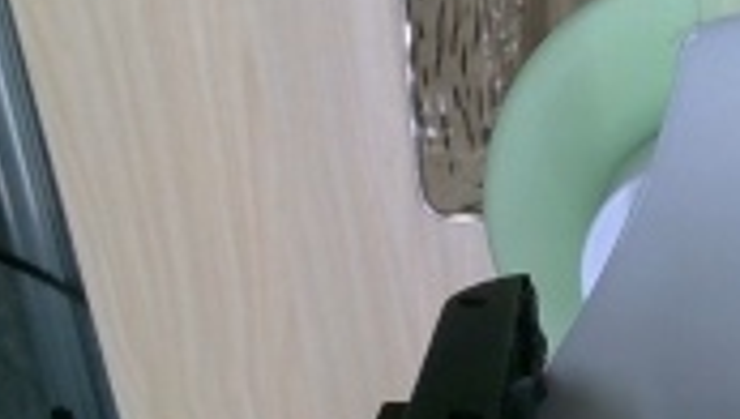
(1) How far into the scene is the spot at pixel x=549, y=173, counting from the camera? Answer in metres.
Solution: About 0.173 m.
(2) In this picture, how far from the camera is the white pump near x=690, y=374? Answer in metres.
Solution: About 0.087 m.
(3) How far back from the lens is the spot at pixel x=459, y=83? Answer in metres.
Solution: About 0.364 m.
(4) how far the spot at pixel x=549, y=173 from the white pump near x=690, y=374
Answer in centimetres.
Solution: About 9.0 cm.
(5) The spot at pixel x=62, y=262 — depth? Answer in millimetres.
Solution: About 1369 mm.
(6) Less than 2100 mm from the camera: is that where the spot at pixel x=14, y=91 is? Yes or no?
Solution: Yes.
